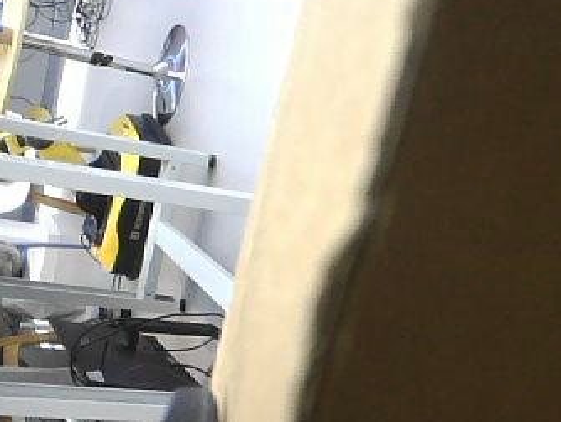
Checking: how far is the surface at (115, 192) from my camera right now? 1.84 m, roughly.
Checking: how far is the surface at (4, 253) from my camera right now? The surface at (4, 253) sits about 3.47 m away.
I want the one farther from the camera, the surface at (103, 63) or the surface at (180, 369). The surface at (103, 63) is the more distant one.
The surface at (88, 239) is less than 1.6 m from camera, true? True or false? False.
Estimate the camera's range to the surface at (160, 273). It's 3.03 m away.
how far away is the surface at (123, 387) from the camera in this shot The surface at (123, 387) sits about 2.18 m away.
